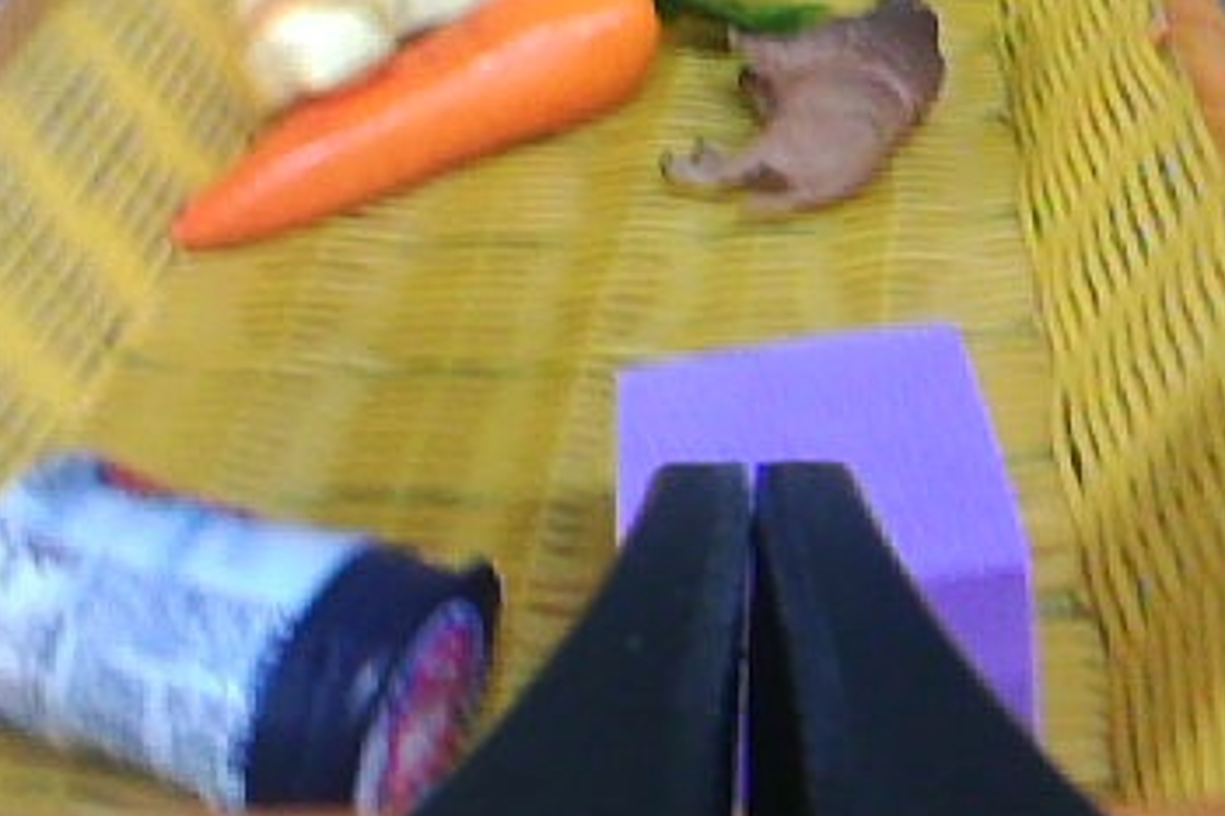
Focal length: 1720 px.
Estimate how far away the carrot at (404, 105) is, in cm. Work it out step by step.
Actual size ≈ 12.1 cm
Endpoints: (224, 173), (656, 11)
Apparent size = √((656 − 224)² + (173 − 11)²) = 461 px
Depth = focal length × actual size / apparent size = 1720 × 12.1 / 461 = 45.1 cm
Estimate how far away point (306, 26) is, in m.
0.423
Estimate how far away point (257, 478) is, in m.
0.366
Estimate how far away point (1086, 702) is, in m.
0.308
